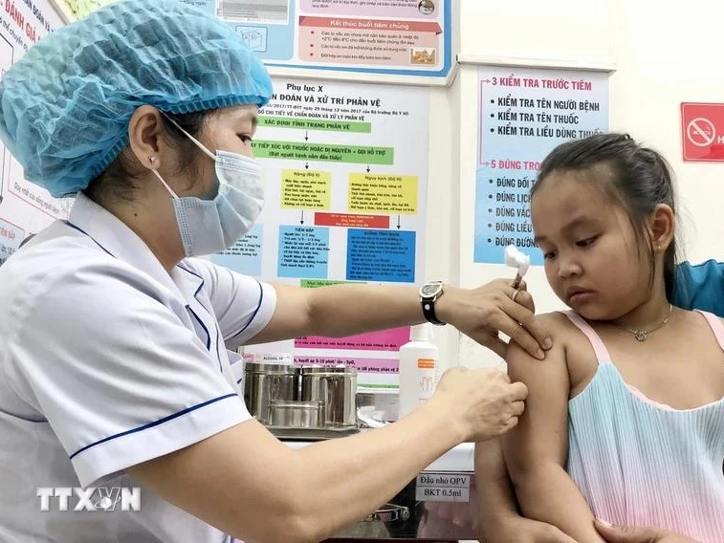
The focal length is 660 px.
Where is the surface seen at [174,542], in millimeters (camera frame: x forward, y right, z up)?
(821, -232, -336)

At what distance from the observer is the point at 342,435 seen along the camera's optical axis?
1.36 metres

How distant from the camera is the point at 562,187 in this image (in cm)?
107

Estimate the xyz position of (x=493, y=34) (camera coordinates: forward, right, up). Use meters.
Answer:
(2.00, 0.40, 0.72)

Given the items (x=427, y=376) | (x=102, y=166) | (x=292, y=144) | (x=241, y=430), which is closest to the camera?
(x=241, y=430)

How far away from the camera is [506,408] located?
0.97 meters

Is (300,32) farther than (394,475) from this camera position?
Yes

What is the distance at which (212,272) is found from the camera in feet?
4.17

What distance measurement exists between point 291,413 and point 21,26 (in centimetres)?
91

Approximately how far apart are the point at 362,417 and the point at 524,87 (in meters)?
1.10

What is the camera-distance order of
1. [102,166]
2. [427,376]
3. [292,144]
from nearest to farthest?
[102,166] < [427,376] < [292,144]

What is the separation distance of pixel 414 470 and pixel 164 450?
309mm

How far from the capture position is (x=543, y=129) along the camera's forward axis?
6.57ft

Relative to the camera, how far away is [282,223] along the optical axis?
2.01 meters

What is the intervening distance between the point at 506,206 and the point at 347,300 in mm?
809

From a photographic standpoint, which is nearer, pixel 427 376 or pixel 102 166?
pixel 102 166

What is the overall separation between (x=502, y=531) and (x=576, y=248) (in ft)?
1.50

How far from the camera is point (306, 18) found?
2081 mm

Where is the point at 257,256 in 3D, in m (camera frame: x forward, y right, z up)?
(2.00, -0.32, 0.04)

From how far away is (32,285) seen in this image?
716 millimetres

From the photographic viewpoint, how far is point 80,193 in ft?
3.11

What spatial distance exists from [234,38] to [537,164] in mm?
1256
